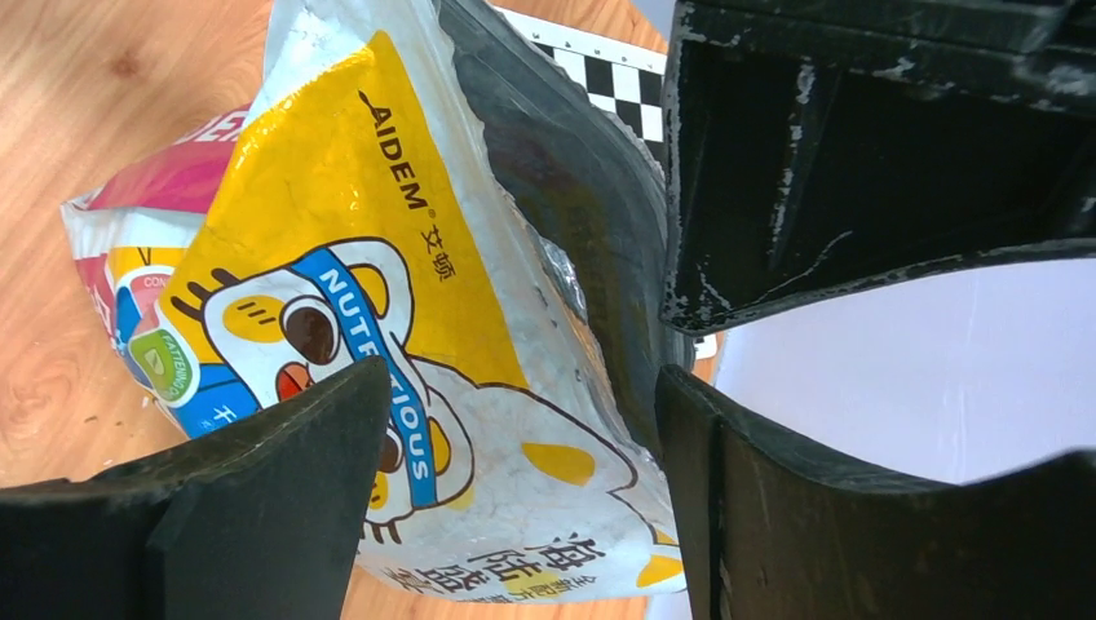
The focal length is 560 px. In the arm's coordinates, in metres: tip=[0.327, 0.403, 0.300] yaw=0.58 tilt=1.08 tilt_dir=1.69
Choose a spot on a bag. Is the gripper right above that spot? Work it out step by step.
Bag: pixel (363, 252)
Going straight down, the gripper lands at: (456, 367)
Gap right in the image ≈ -0.024 m
Gap up in the image ≈ 0.036 m
Image right, in the arm's axes = (cos(yaw), sin(yaw)) = (cos(0.58), sin(0.58)) = (0.836, 0.548)
Image up, in the arm's axes = (-sin(yaw), cos(yaw)) = (-0.548, 0.836)
Move = gap right × image right + gap up × image up = -0.024 × (0.836, 0.548) + 0.036 × (-0.548, 0.836) = (-0.040, 0.017) m
New position = tip + move = (0.327, 0.403) + (-0.040, 0.017) = (0.287, 0.420) m
Length of the move = √((-0.040)² + 0.017²) = 0.043 m
Lined up (within 0.02 m)? 0.043 ≥ 0.02, so no
